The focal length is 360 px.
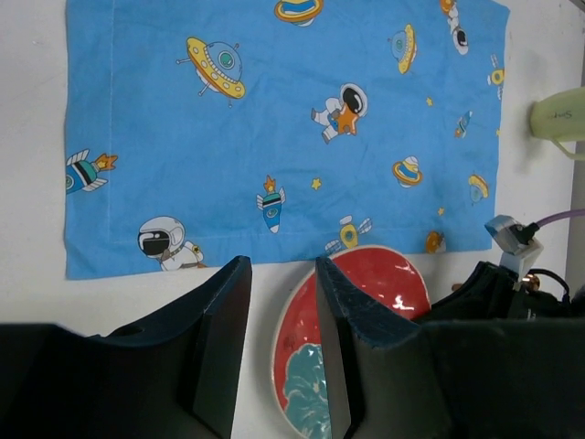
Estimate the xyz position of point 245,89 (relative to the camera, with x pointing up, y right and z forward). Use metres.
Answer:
(0.117, -0.043, 0.309)

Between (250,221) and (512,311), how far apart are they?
29.8cm

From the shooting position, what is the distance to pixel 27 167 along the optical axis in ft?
0.771

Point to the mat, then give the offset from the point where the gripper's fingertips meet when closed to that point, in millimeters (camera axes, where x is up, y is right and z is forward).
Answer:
(274, 119), offset (112, -13, 177)

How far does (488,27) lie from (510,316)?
40.3cm

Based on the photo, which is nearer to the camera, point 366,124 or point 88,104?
point 88,104

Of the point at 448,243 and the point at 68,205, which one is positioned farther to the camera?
the point at 448,243

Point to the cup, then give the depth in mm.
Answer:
(559, 119), 546 mm

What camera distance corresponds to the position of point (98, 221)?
0.847ft

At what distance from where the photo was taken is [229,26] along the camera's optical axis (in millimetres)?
298

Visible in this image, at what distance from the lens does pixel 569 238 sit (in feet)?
2.317

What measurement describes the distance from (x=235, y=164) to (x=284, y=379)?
0.693ft

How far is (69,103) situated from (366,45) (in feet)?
0.957

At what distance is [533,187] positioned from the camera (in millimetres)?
611

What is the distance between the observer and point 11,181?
0.231m

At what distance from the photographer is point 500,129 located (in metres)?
0.540

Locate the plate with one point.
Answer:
(379,293)

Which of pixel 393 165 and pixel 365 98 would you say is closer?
pixel 365 98

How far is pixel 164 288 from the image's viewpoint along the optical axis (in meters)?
0.289

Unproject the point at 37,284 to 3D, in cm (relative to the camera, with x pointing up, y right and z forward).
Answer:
(-4.1, -17.7, 24.3)
